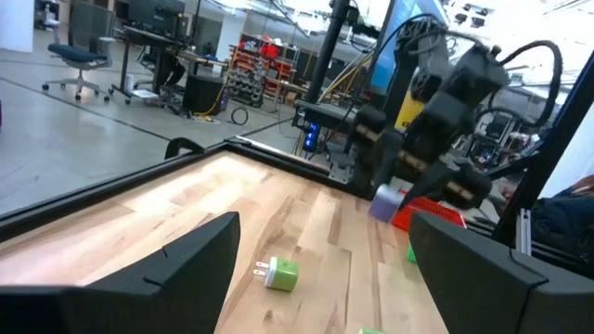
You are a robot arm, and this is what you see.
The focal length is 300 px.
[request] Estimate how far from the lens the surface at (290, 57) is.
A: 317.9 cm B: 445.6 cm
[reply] B
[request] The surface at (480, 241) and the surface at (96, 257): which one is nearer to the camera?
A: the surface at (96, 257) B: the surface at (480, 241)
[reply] B
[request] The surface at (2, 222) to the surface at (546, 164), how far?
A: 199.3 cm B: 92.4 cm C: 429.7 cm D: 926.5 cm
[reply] B
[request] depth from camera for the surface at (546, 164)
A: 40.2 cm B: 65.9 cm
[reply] B
